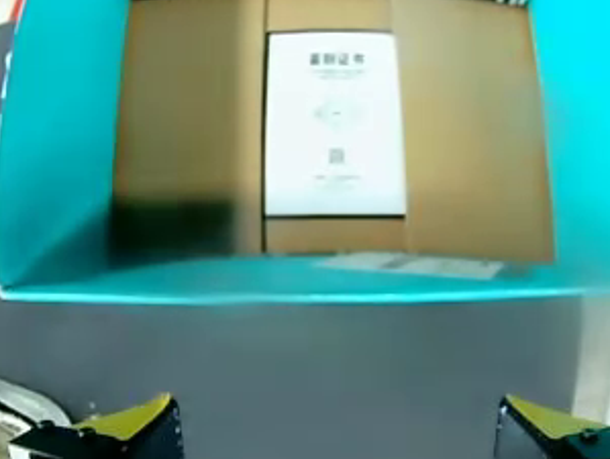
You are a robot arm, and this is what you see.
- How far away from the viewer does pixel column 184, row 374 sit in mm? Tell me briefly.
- The depth is 352 mm.
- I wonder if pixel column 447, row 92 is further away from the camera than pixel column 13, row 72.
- Yes
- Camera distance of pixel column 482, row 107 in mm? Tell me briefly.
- That's 340 mm.
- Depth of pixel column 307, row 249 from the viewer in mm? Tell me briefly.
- The camera is 348 mm from pixel column 307, row 249.
